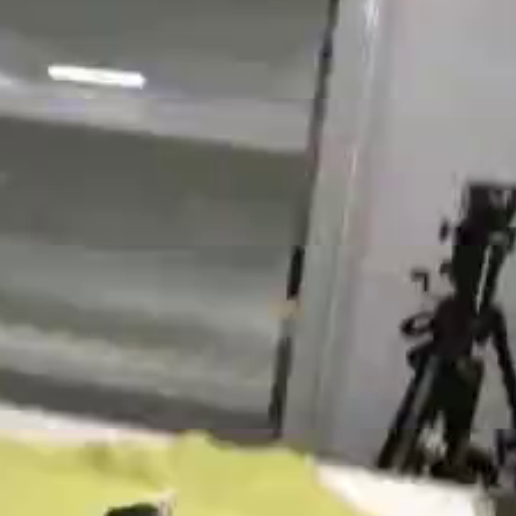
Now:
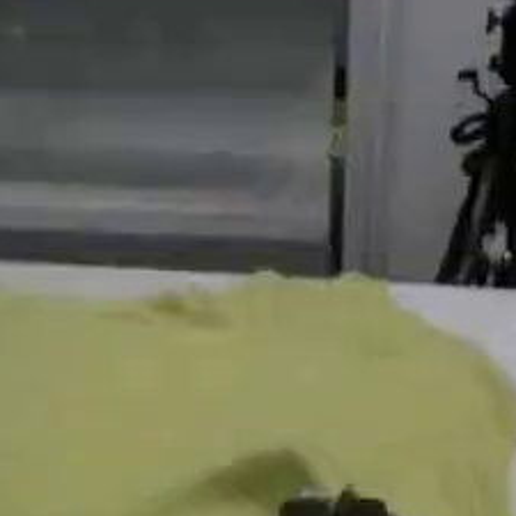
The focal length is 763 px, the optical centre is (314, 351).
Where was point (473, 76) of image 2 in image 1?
[424, 277]
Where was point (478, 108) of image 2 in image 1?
[427, 306]
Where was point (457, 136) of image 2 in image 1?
[407, 329]
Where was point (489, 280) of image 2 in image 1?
[424, 470]
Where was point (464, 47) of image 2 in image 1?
[420, 249]
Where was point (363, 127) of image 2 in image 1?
[315, 309]
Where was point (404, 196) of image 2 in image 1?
[351, 379]
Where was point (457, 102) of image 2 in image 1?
[408, 297]
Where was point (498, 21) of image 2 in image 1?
[451, 230]
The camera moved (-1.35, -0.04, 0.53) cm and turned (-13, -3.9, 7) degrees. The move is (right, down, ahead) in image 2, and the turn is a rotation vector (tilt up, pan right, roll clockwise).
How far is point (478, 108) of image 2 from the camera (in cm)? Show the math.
In image 1: (427, 306)
Lens distortion: small
With the camera's turn undone = (427, 306) rotated by (13, 3.9, -7) degrees = (469, 108)
Shift in x = 469 - 478 = -9 px, too small to triangulate
Depth by eye ≈ 141.0 cm
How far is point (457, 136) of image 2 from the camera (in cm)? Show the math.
In image 1: (407, 329)
Lens distortion: small
With the camera's turn undone = (407, 329) rotated by (13, 3.9, -7) degrees = (450, 135)
Shift in x = 450 - 457 = -7 px, too small to triangulate
Depth by eye ≈ 125.4 cm
